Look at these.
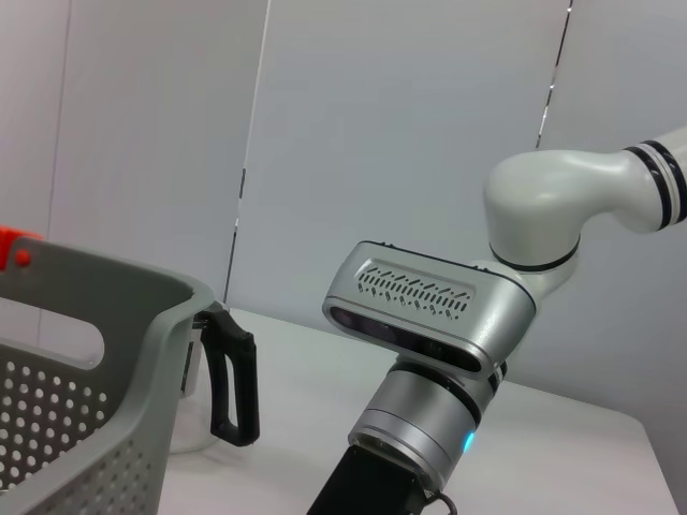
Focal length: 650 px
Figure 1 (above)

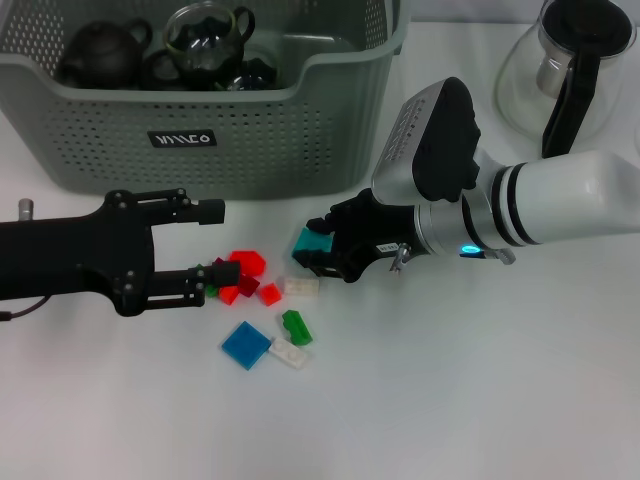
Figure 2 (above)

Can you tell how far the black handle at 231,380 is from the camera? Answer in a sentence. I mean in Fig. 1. In camera coordinates, the black handle at 231,380 has a depth of 57.1 centimetres.
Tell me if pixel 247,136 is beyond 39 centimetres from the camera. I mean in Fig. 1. yep
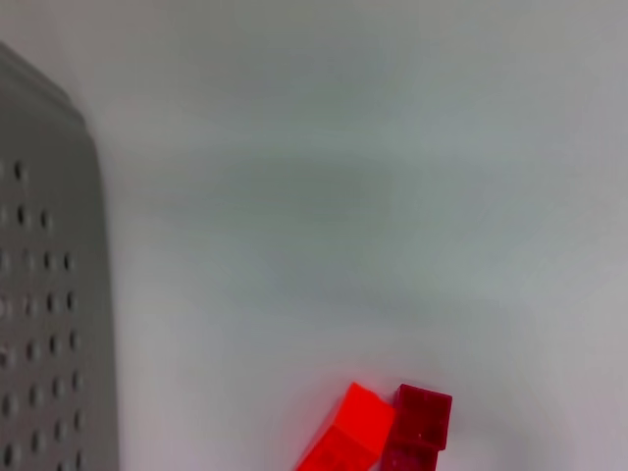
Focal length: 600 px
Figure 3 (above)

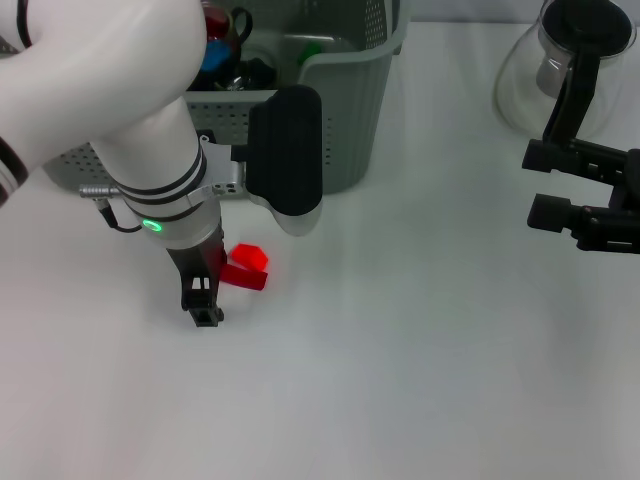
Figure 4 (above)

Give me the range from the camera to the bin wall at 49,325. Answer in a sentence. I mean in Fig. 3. The range from the camera to the bin wall at 49,325 is 14.9 centimetres.
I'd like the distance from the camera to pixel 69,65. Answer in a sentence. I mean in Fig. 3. The distance from the camera to pixel 69,65 comes out to 20.1 centimetres.
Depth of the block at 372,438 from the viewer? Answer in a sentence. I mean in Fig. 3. The estimated depth of the block at 372,438 from the camera is 17.4 centimetres.
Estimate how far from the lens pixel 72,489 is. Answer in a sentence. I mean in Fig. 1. Seen from the camera, pixel 72,489 lies at a depth of 22.7 centimetres.
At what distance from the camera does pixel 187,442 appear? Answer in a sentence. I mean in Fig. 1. Measured from the camera, pixel 187,442 is 55.6 centimetres away.
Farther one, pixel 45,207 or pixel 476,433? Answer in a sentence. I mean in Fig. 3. Comparing pixel 476,433 and pixel 45,207, the more distant object is pixel 476,433.
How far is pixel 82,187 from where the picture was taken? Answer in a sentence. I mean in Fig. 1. The distance between the lens and pixel 82,187 is 62.0 centimetres.
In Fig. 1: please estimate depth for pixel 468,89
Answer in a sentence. Looking through the camera, pixel 468,89 is about 84.9 centimetres away.
